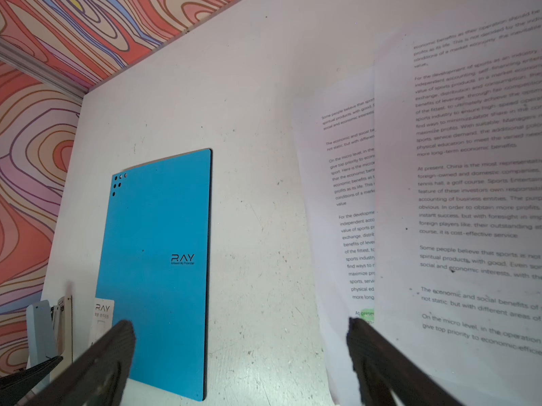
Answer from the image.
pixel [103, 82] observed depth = 0.59 m
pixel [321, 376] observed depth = 0.22 m
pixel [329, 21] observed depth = 0.30 m
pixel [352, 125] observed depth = 0.26 m
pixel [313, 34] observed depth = 0.30 m
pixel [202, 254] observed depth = 0.31 m
